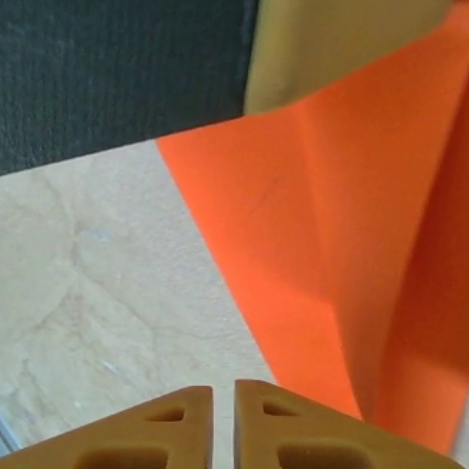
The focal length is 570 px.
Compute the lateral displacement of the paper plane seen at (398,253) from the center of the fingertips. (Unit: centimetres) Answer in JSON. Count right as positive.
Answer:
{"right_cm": 3.2}
